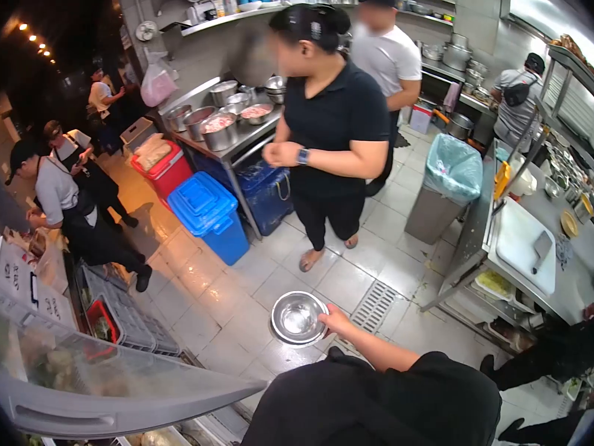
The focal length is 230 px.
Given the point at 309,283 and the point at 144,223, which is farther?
the point at 144,223

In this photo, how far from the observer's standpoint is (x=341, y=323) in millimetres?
552

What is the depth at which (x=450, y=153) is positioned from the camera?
1.305 metres

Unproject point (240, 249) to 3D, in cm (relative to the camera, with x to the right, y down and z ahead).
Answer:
(-40.2, 18.5, 158.5)

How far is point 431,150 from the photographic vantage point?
1.237m

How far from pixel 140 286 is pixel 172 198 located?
36.63 inches

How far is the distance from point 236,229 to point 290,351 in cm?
86.2

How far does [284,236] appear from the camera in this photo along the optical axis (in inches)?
70.15

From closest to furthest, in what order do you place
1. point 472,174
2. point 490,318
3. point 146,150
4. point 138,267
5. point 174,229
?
point 490,318 < point 472,174 < point 146,150 < point 138,267 < point 174,229

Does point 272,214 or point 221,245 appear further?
point 272,214

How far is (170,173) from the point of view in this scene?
1444 mm

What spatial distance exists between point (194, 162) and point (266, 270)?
104.1cm

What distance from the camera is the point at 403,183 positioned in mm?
1989

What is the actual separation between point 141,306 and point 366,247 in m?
1.920

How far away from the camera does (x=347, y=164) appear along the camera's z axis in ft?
2.167

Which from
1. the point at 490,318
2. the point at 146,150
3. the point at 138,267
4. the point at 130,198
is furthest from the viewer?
the point at 130,198

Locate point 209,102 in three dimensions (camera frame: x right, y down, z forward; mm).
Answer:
(-647, -892, 1427)

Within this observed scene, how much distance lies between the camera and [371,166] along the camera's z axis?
2.138 ft

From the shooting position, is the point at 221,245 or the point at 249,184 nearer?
the point at 249,184

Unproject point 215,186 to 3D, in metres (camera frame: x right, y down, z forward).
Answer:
(-0.482, -0.214, 1.275)

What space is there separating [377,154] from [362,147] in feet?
0.164

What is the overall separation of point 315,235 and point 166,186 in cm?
120.0

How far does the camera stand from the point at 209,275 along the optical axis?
5.428 feet
